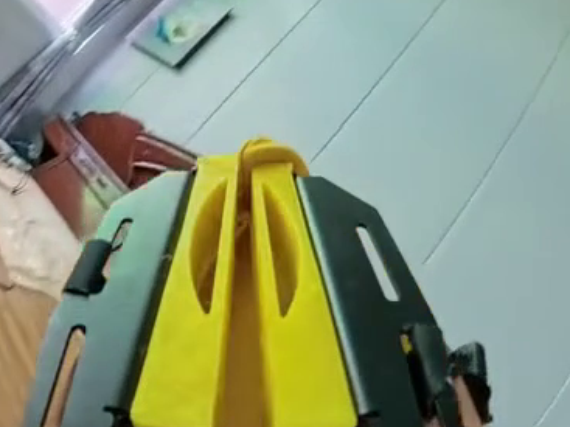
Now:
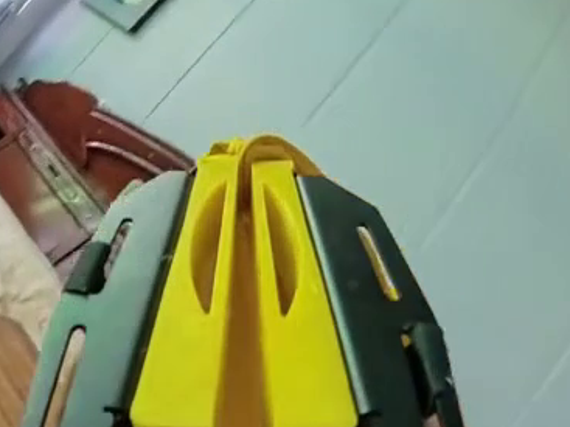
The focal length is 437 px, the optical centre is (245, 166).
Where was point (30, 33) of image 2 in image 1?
[86, 71]
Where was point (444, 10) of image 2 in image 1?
[462, 34]
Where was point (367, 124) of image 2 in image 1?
[394, 138]
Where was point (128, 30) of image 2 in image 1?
[173, 66]
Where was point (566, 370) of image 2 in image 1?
out of view
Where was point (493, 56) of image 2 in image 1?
[508, 71]
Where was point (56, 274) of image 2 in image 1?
hidden
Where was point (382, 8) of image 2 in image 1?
[406, 36]
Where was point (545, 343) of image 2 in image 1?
out of view
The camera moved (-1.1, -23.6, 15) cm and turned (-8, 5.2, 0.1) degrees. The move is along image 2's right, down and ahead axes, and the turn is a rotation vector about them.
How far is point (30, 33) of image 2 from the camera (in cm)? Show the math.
In image 1: (86, 71)
Lens distortion: too large to triangulate
Depth ≈ 290.9 cm
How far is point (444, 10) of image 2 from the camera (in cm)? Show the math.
In image 1: (462, 34)
Lens distortion: too large to triangulate
Depth ≈ 193.5 cm
